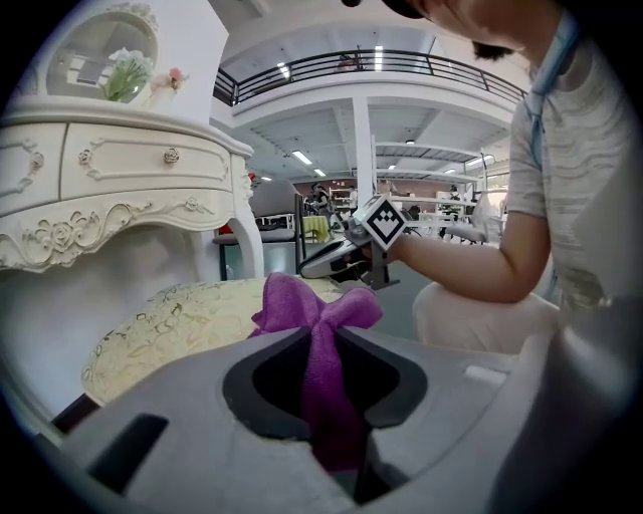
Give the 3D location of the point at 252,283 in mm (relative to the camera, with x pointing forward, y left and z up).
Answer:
(233, 112, -49)

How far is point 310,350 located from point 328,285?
131 mm

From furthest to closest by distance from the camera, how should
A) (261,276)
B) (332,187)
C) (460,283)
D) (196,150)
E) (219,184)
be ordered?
(332,187)
(261,276)
(219,184)
(196,150)
(460,283)

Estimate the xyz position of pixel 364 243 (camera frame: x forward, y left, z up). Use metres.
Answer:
(0.228, -0.066, 0.016)

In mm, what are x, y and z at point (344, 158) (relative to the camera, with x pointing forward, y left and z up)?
(4108, -681, 2899)

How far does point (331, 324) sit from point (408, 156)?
134.15 inches

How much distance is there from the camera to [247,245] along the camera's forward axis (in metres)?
0.472

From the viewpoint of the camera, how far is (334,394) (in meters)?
0.086

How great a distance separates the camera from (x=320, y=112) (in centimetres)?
245.3

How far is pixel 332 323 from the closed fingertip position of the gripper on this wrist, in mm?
4

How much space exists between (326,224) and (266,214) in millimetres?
2033

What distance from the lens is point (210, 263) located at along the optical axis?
69.7cm

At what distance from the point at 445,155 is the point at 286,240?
11.066 feet

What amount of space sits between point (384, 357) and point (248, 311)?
15.3cm

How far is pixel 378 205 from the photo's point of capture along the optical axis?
21.7cm

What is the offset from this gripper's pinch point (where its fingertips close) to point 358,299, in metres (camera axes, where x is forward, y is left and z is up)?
(0.023, -0.025, 0.012)

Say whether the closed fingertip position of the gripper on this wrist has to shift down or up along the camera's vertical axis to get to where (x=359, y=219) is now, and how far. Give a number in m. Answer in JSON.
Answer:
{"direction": "up", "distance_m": 0.108}

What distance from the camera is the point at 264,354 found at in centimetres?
6.5

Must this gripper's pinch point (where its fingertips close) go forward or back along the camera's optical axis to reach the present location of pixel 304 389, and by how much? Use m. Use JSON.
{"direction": "back", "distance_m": 0.023}

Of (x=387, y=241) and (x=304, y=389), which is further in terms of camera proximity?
(x=387, y=241)

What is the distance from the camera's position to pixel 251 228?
1.550 feet

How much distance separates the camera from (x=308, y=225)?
287.8cm

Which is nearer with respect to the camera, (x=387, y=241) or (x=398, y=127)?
(x=387, y=241)

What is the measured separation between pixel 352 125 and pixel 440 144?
2423 mm

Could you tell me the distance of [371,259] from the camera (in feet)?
0.801

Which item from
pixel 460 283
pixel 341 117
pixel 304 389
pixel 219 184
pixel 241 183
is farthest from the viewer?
pixel 341 117

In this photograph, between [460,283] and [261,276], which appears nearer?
[460,283]
